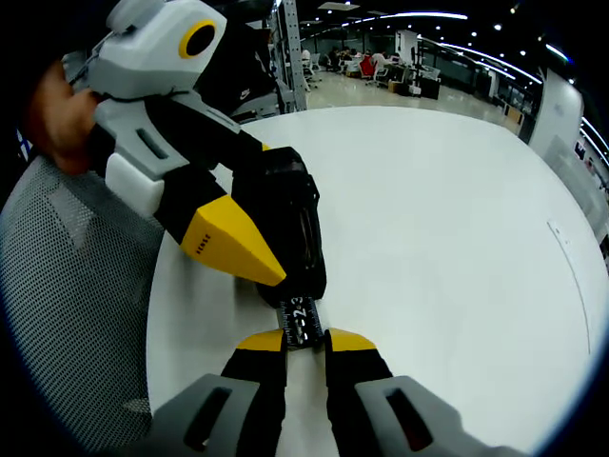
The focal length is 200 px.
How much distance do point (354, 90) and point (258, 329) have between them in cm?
419.3

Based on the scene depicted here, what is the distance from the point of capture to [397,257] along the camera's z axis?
6.07 inches

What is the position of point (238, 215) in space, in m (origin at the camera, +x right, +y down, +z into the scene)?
(-0.030, -0.009, 0.085)

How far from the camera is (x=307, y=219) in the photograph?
101 mm

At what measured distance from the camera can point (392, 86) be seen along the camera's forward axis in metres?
2.916

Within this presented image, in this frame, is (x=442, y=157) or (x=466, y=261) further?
(x=442, y=157)

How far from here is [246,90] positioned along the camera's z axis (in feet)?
2.221

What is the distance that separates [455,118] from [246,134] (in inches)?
24.14

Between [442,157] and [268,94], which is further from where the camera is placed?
[268,94]

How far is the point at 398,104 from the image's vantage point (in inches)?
100.48

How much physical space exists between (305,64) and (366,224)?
497.5 cm

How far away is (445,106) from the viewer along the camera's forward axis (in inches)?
107.04

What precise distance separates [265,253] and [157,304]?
0.143 metres

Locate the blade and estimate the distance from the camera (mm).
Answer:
(301,319), 115 mm

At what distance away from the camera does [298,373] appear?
108mm

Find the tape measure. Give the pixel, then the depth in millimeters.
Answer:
(285, 218), 100 millimeters

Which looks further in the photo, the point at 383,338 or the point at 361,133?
the point at 361,133

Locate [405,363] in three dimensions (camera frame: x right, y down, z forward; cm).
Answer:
(6.6, 8.5, 10.3)

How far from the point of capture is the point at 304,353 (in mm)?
115
